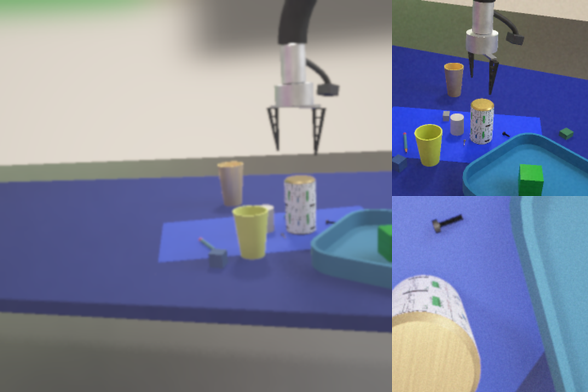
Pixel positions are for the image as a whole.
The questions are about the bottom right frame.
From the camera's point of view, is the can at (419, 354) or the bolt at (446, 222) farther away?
The bolt.
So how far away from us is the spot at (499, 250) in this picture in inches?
~11.6 inches.
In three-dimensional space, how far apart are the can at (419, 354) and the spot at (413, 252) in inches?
~5.1 inches.
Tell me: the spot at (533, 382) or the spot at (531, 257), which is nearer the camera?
The spot at (531, 257).
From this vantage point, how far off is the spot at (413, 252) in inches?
~11.2 inches.
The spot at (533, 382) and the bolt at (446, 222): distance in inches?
~6.5 inches.
